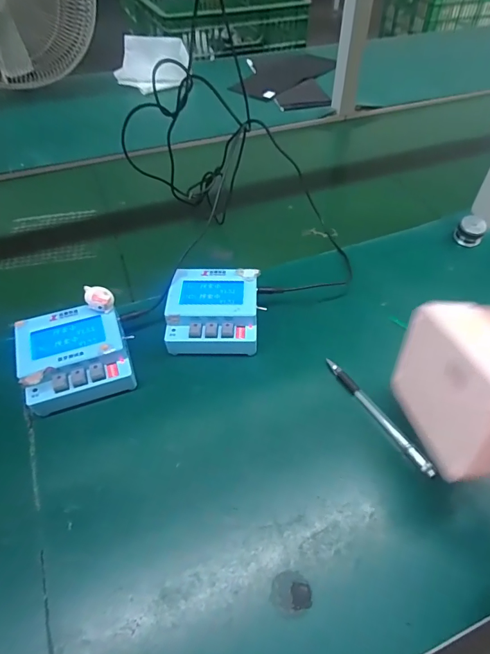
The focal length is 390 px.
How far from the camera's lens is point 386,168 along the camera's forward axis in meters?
0.962

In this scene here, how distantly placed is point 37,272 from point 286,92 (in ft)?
2.328

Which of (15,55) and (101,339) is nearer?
(101,339)

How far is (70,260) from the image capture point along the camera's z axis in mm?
580

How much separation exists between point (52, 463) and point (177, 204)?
0.436 meters

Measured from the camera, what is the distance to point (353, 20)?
0.767 meters

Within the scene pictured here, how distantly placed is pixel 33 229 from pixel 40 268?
11.1 cm

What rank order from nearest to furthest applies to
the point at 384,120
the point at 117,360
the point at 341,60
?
the point at 117,360 → the point at 341,60 → the point at 384,120

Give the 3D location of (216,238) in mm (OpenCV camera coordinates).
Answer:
(-42, -130, 614)

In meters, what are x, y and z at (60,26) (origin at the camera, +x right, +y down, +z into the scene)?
(-0.378, -0.612, 0.900)

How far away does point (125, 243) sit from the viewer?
1.992 feet

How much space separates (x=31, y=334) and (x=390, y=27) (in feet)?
8.358

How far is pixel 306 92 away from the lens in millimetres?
955

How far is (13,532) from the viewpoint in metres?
0.336

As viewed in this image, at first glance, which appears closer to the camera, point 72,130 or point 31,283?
point 31,283

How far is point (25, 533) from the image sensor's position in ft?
1.087

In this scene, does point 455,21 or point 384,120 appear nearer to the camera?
point 384,120

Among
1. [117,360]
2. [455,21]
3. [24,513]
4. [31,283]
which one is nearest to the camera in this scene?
[24,513]

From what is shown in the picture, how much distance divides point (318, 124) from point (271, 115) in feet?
0.342

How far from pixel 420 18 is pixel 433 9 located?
0.234 ft

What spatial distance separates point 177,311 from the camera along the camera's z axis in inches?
17.14

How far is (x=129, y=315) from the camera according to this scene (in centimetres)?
45.9

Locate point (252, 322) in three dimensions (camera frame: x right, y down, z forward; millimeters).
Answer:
(10, -2, 437)
